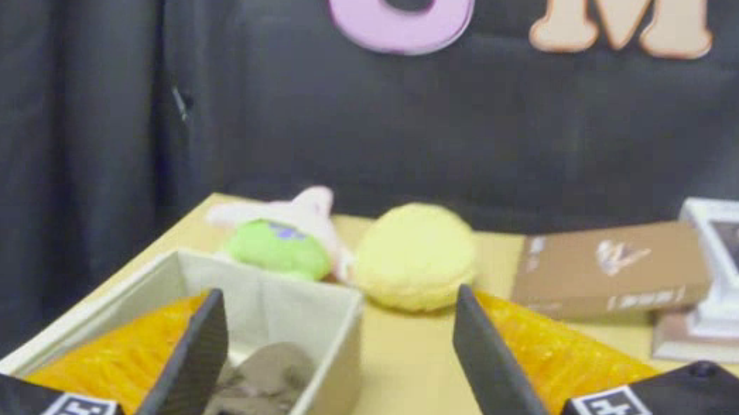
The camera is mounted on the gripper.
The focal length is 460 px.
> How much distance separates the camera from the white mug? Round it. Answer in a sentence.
The camera can't see the white mug from here.
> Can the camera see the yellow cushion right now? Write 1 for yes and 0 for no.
1
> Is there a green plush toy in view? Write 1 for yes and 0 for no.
1
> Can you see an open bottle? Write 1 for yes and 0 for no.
0
